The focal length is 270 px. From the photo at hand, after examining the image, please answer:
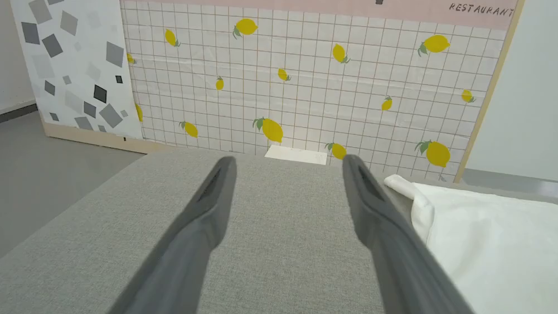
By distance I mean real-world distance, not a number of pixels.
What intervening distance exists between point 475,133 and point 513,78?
0.27 metres

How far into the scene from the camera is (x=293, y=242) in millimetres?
338

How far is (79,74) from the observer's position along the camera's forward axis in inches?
43.68

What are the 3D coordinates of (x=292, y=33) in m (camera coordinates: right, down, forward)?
(0.042, -0.401, 0.874)

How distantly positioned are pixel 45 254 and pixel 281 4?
84.1 centimetres

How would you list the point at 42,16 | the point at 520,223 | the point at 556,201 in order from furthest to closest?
the point at 42,16 > the point at 556,201 > the point at 520,223

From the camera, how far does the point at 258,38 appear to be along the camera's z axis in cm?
90.3

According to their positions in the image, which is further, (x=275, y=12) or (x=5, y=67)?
(x=5, y=67)

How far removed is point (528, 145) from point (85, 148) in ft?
6.24

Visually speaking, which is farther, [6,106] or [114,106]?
[6,106]

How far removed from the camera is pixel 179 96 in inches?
42.09

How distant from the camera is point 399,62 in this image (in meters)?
0.85

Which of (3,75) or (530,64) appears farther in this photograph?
(3,75)

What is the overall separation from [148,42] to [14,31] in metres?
1.03

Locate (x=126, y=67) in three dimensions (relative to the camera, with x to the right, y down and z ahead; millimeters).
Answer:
(-597, -351, 1047)

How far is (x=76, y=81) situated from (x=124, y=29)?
0.36 meters

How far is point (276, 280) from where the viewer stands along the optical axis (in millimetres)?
292

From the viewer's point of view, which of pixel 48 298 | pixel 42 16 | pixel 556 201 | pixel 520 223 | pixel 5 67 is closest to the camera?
pixel 48 298

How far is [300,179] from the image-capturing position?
46.7cm

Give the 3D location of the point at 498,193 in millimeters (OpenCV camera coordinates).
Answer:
(395, 66, 487)

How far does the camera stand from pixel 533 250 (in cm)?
33.5

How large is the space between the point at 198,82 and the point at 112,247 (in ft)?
2.66

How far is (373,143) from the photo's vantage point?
98.9 centimetres
